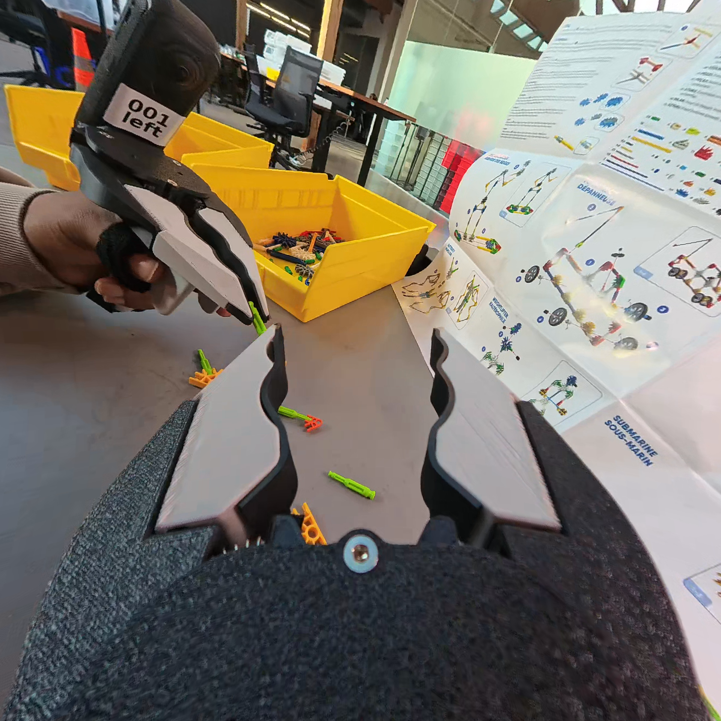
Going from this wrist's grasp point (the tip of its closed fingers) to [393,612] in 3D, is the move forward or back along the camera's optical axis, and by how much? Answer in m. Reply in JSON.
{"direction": "back", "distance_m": 0.108}

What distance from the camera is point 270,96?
11.394ft

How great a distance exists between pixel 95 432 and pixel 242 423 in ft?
0.611

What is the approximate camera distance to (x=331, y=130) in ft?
11.592

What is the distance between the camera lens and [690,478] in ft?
0.714

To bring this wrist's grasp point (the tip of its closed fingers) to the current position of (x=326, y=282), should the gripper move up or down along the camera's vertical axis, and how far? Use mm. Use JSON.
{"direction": "up", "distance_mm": 71}

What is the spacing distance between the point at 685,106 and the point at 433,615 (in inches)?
17.18

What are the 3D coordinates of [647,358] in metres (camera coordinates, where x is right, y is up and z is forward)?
(0.225, 0.002, 0.237)

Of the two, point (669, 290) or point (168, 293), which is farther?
point (669, 290)

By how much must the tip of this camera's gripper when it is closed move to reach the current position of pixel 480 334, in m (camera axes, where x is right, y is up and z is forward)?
(0.152, 0.019, 0.231)

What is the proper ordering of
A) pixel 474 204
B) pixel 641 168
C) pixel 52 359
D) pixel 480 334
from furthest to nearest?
pixel 474 204 → pixel 480 334 → pixel 641 168 → pixel 52 359

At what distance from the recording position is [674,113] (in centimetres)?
26.8

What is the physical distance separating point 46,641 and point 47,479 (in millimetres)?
185

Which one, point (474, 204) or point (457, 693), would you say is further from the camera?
point (474, 204)

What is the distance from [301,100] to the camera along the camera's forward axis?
3.005 meters

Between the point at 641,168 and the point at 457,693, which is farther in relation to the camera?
the point at 641,168

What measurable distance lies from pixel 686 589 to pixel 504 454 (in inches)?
9.46

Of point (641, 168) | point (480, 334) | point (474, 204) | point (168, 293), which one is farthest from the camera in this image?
point (474, 204)

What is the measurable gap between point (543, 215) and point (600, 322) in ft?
0.448

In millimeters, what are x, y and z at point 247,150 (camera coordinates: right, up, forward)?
(-184, 342, 493)

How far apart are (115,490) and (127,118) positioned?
246 millimetres

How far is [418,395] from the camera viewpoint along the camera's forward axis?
32.6 cm

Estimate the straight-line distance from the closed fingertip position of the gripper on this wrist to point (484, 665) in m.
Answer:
0.126

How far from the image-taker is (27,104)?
1.217 ft

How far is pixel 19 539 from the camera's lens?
0.151 m

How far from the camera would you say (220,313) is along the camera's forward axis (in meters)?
0.227

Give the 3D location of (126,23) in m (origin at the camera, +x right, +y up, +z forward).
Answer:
(-0.126, 0.182, 0.163)
